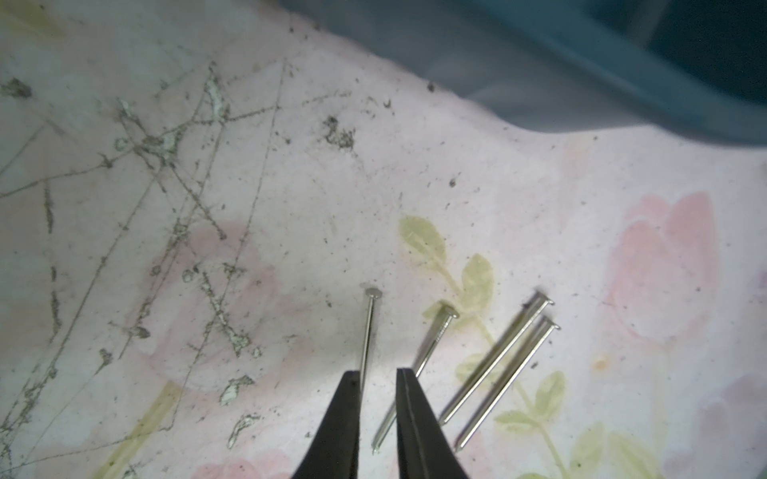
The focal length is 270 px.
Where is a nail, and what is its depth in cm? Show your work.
Position in the image: (541, 301)
Edges: (443, 410), (546, 296)
Size in the image = √((546 - 443)² + (410 - 296)²) = 154 px
Real size ≈ 6.7 cm
Distance = focal length × real size / size in the image = 270 × 6.7 / 154 = 11.7 cm
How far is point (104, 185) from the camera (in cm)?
10.0
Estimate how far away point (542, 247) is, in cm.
11.5
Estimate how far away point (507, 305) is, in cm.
11.9
